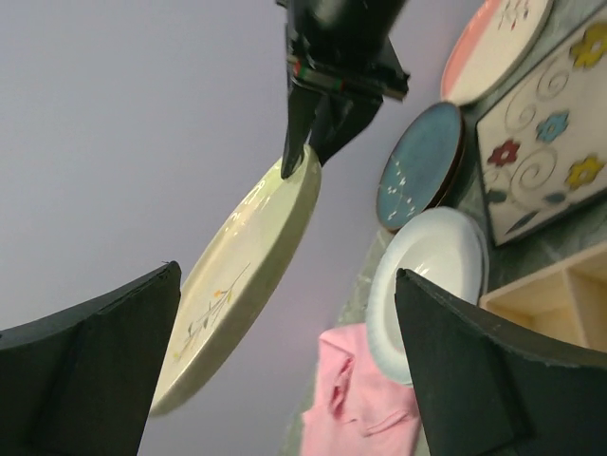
Tell me how far it is between the spot at pixel (x=388, y=146) and the wooden tray at pixel (x=560, y=285). (in inches) Digits only.
17.9
Tell me how far it is between the spot at pixel (x=330, y=299) and the spot at pixel (x=248, y=154). (in inches) Digits only.
12.7
Tell me how far it is between the spot at pixel (x=215, y=146) and the spot at pixel (x=380, y=120). (in inches) Digits only.
11.9
